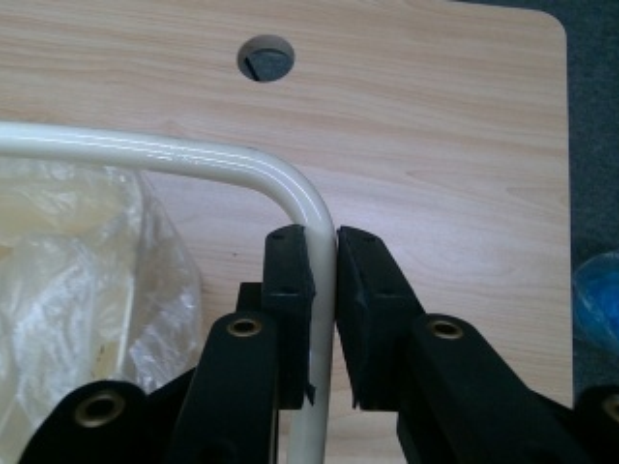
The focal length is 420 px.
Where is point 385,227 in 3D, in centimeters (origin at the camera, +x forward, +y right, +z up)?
(31.8, 5.6, 0.4)

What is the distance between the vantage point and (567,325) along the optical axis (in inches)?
11.81

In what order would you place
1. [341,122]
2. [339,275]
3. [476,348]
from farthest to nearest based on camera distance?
[341,122] → [339,275] → [476,348]

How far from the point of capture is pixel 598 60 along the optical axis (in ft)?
3.79

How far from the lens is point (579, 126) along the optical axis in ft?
3.59

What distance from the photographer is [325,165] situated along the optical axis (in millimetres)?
332

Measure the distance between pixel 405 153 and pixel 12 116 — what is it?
32.8 cm

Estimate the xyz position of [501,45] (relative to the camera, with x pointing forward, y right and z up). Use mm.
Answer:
(369, 164, 160)

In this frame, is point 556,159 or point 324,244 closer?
point 324,244

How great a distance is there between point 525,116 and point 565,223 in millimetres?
92

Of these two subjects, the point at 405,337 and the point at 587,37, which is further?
the point at 587,37

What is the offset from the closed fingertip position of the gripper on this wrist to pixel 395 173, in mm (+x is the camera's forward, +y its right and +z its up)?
(218, 64, 52)

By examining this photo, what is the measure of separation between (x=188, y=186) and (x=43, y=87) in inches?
6.44

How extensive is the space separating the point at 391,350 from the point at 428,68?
1.100ft

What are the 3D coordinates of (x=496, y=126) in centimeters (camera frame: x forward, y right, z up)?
(34.5, 14.9, 8.4)

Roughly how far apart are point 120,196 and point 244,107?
0.18 meters

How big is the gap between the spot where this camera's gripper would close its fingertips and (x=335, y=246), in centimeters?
0.6

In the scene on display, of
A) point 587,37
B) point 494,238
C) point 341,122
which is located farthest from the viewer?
point 587,37

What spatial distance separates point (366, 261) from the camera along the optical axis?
0.295ft

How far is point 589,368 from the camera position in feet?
3.01

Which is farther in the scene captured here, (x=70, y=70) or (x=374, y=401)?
(x=70, y=70)

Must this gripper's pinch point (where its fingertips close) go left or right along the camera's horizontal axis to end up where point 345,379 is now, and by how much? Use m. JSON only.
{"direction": "right", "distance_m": 0.022}

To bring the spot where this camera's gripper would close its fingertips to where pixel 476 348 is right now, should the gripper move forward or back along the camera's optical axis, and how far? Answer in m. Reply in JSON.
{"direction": "back", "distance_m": 0.045}

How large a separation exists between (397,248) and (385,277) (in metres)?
0.23

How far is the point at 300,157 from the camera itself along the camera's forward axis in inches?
13.11

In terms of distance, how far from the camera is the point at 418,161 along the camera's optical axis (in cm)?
33.4

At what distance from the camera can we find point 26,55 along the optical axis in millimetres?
357
